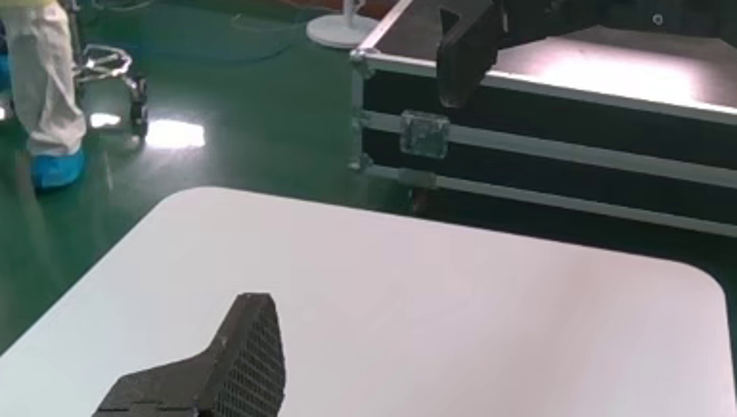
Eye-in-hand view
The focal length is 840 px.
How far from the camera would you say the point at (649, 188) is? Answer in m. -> 1.931 meters
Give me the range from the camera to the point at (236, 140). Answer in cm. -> 262.3 centimeters
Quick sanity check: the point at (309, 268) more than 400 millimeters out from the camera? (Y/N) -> Y
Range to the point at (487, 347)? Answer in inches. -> 27.8 inches
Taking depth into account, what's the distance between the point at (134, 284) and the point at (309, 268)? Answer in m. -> 0.155 meters
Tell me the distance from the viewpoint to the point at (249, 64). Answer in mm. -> 3161 millimeters
